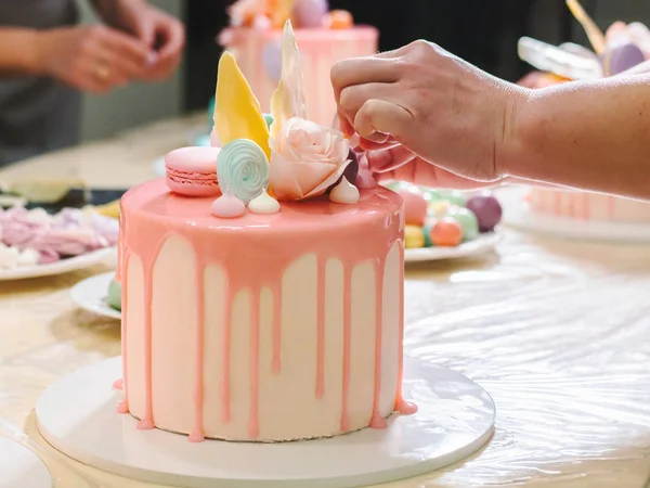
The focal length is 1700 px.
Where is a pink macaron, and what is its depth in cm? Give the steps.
Pixel: (193, 171)
Edge pixels: (165, 163), (218, 181)
Apparent size = √((218 − 165)² + (181 − 163)²) = 56 px
Real size ≈ 3.9 cm
Distance = focal length × real size / apparent size = 1700 × 3.9 / 56 = 118.4 cm
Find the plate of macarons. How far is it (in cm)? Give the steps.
Pixel: (447, 222)
Edge pixels: (405, 219), (496, 227)
Apparent size = √((496 − 405)² + (227 − 219)²) = 91 px
Real size ≈ 8.5 cm
Distance = focal length × real size / apparent size = 1700 × 8.5 / 91 = 158.8 cm
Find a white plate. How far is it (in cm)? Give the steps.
Pixel: (454, 252)
Edge pixels: (404, 259), (499, 240)
Apparent size = √((499 − 404)² + (259 − 240)²) = 97 px
Real size ≈ 8.9 cm
Distance = focal length × real size / apparent size = 1700 × 8.9 / 97 = 156.0 cm
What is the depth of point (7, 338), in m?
1.343
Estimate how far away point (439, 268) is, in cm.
157.2
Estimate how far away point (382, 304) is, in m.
1.157
